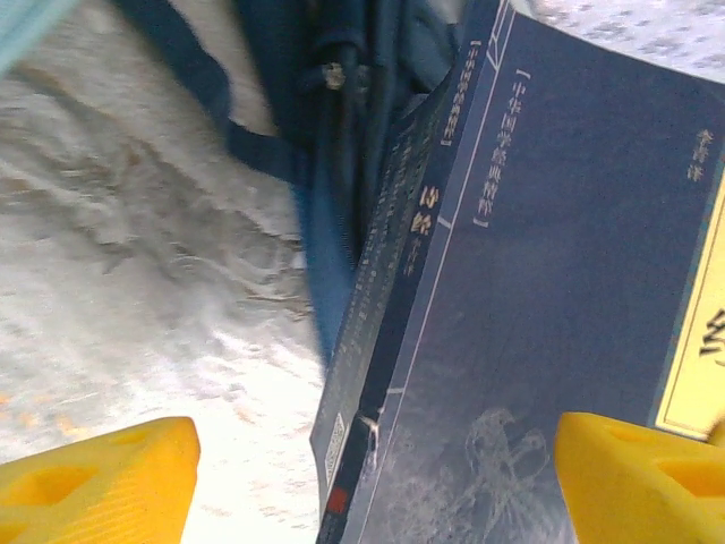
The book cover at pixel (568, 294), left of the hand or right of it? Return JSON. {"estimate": "right"}
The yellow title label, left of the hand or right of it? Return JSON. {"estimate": "right"}
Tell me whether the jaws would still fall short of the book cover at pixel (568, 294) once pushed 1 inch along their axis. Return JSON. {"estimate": true}
